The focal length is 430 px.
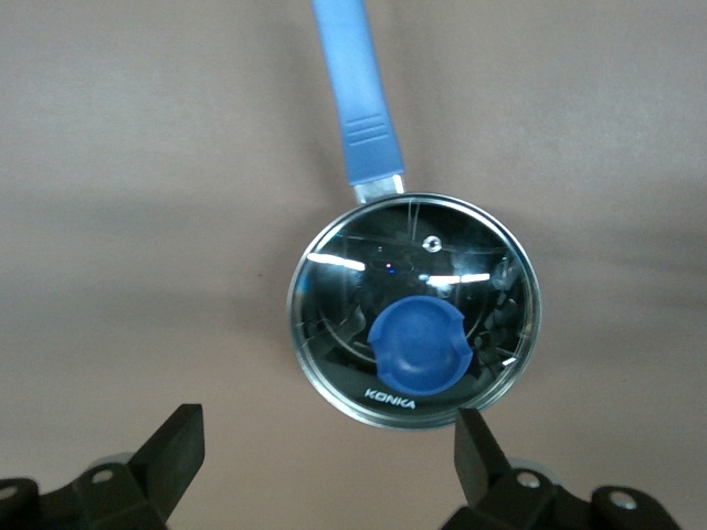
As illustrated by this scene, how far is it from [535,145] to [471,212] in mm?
124

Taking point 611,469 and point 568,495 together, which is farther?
point 611,469

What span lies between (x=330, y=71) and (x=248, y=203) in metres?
0.15

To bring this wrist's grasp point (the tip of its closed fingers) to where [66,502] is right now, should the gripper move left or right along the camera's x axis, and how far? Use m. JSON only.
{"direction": "left", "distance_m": 0.059}

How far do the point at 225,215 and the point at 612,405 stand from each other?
393 mm

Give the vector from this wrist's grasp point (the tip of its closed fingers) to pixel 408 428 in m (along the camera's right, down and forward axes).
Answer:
(0.047, 0.053, 0.144)

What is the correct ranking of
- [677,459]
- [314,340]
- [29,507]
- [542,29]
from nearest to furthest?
1. [29,507]
2. [314,340]
3. [542,29]
4. [677,459]

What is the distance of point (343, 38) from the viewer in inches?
9.69

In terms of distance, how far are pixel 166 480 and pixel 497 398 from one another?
0.24 metres

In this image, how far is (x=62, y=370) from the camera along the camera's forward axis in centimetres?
40.4

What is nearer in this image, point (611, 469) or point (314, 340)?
point (314, 340)

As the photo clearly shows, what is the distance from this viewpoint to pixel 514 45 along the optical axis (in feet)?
1.09

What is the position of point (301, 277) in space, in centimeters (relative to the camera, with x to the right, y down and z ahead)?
(-3.8, 0.5, 29.0)

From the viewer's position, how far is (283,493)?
426 millimetres

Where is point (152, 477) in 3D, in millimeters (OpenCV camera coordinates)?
(-55, 57, 115)

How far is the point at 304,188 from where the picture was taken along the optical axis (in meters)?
0.36

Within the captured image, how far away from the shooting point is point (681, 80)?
1.098ft

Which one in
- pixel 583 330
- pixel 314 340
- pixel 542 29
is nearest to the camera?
pixel 314 340

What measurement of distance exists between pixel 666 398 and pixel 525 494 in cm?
38.9

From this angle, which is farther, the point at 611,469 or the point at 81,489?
the point at 611,469

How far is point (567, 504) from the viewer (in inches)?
4.02

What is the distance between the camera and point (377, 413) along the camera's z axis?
1.024 feet

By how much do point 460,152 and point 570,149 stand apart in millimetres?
90

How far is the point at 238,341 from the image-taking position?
393 millimetres

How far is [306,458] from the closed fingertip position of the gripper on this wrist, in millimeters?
283

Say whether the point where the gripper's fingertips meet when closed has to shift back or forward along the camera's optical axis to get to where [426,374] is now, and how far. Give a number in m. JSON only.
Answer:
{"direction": "forward", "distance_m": 0.089}

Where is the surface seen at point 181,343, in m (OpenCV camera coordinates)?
(-0.162, 0.069, 0.395)
